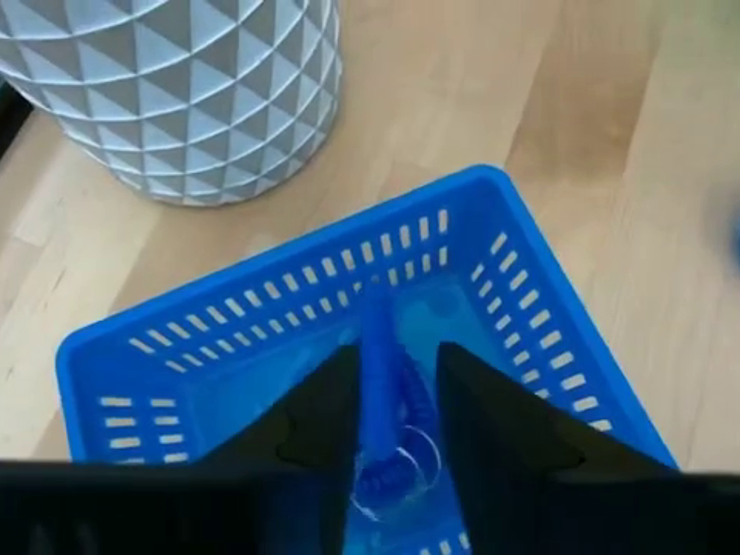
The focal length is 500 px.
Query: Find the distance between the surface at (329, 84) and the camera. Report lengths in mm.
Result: Approx. 208 millimeters.
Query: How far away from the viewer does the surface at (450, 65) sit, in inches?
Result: Approx. 9.6 inches.
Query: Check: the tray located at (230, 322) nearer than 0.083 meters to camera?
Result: No.
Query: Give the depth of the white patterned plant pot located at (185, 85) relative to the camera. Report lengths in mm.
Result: Approx. 154 millimeters.
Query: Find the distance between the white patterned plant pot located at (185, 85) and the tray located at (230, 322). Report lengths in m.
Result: Approx. 0.080 meters.
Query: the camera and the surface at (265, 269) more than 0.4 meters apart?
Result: No.
